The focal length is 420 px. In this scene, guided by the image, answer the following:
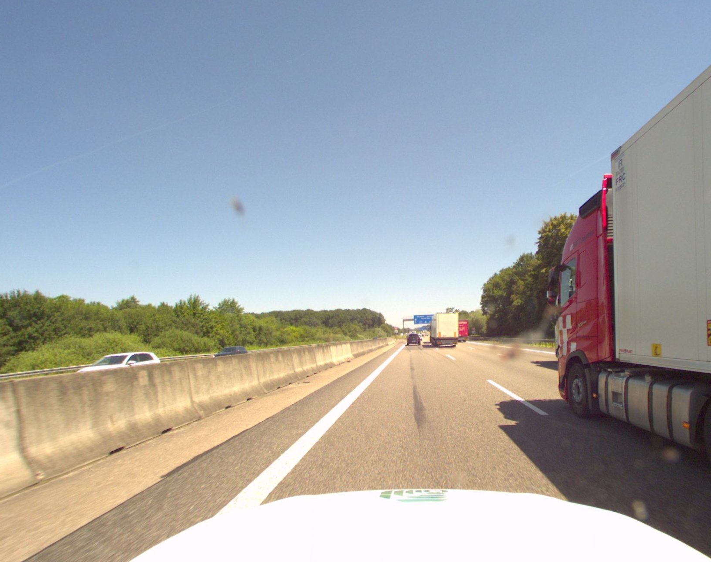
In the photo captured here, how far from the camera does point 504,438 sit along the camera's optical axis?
5.54 meters

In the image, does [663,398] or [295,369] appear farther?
[295,369]

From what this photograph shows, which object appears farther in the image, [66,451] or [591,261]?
[591,261]

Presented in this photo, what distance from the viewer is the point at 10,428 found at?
4924 mm

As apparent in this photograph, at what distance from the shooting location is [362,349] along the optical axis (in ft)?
113

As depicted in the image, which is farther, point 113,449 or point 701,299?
point 113,449

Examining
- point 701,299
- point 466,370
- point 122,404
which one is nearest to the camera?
point 701,299

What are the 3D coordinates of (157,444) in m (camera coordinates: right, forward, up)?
(-2.90, 6.43, -2.40)

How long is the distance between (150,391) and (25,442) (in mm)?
2297

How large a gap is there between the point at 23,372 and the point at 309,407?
1468 inches

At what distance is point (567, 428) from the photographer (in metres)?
5.96

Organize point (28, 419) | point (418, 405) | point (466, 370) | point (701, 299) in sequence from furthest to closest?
point (466, 370), point (418, 405), point (28, 419), point (701, 299)

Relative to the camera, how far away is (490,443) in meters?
5.38

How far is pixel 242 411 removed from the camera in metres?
8.92

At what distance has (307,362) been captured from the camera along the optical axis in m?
17.3

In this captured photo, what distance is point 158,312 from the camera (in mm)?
82422

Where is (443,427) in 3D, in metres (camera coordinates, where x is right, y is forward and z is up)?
(1.44, 6.47, -2.34)

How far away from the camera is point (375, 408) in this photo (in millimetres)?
8485

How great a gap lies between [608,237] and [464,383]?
734 cm

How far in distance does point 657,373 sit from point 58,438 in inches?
293

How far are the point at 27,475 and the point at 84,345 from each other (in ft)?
134

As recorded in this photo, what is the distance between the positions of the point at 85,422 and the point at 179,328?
7489 cm

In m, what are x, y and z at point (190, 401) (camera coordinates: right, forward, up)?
(-3.12, 8.38, -2.31)
